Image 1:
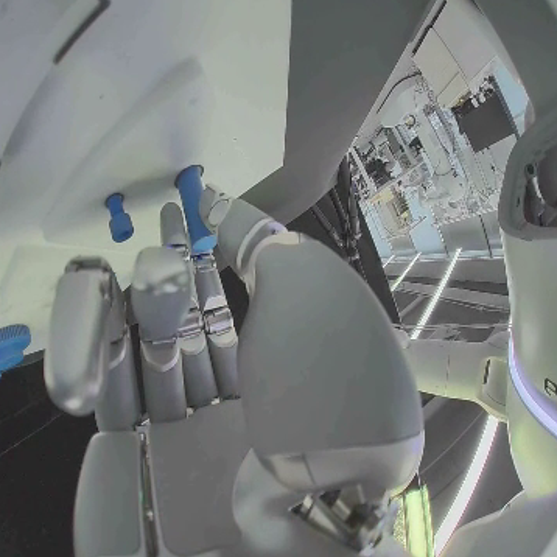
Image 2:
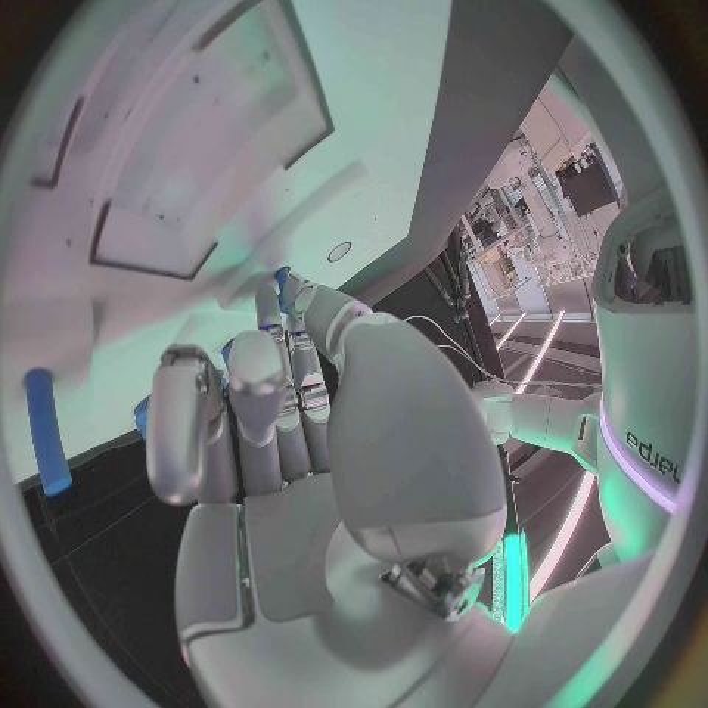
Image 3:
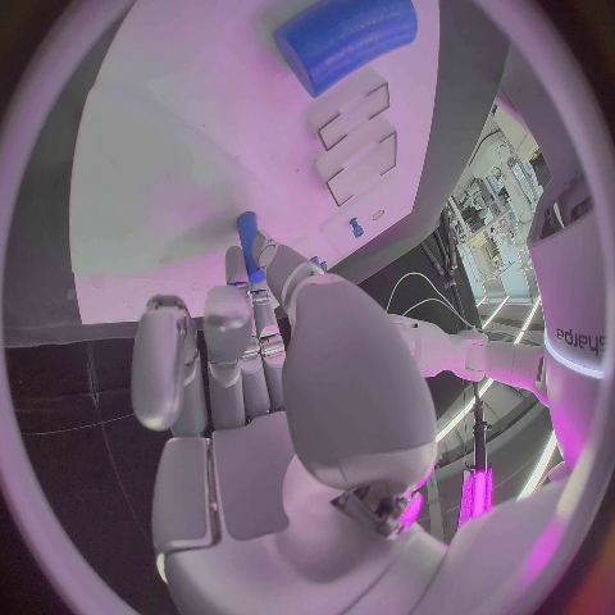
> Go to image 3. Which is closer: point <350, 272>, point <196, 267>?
point <196, 267>
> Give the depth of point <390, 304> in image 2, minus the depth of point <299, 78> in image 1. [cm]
52.3
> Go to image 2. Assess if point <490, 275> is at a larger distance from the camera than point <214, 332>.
yes
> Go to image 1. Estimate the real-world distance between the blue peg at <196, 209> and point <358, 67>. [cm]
16.5
